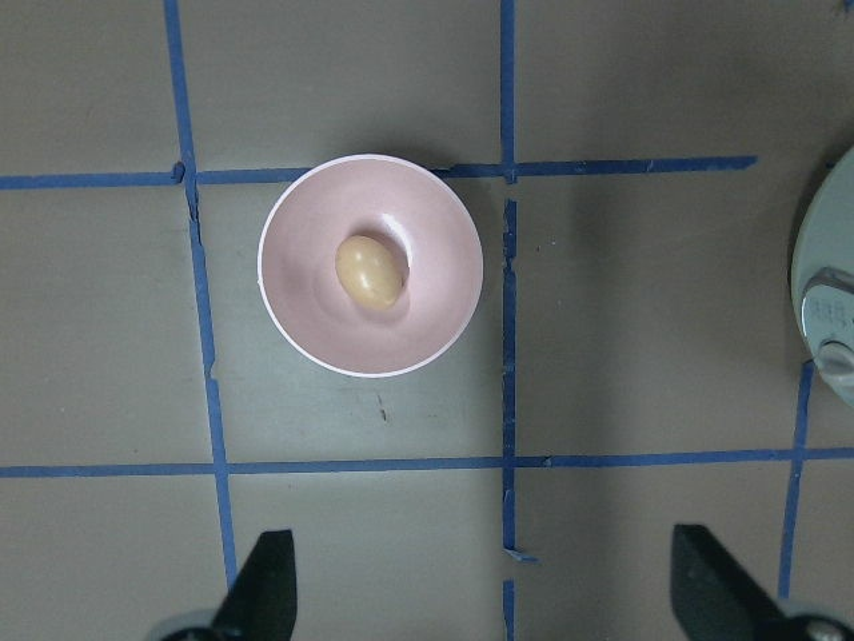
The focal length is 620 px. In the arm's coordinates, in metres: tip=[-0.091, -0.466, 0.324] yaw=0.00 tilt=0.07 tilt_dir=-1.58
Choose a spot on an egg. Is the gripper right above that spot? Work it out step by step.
Egg: pixel (368, 274)
Where the gripper would land: (451, 338)
Offset right in the picture ~ -0.058 m
Offset up in the picture ~ 0.041 m
Picture right, in the arm's axes = (cos(yaw), sin(yaw)) = (cos(0.00), sin(0.00)) = (1.000, 0.000)
Picture up, in the arm's axes = (-sin(yaw), cos(yaw)) = (0.000, 1.000)
Move = offset right * picture right + offset up * picture up = -0.058 * (1.000, 0.000) + 0.041 * (0.000, 1.000) = (-0.058, 0.041) m
Target = tip + move = (-0.091, -0.466) + (-0.058, 0.041) = (-0.149, -0.425) m
Length of the move = sqrt((-0.058)**2 + 0.041**2) = 0.071 m
Lined up (within 0.02 m)? 0.071 >= 0.02, so no
